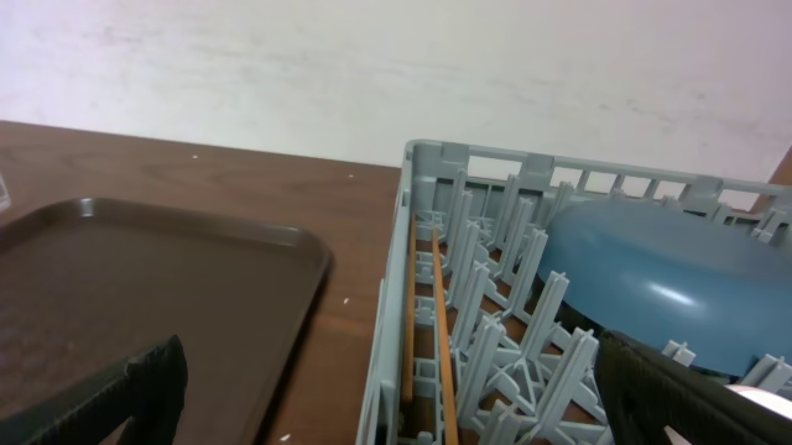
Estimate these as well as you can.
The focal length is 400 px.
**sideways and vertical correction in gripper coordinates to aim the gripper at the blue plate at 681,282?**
right 18.0 centimetres; down 6.8 centimetres

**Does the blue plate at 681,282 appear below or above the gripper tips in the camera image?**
above

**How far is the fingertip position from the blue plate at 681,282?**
about 23.8 centimetres

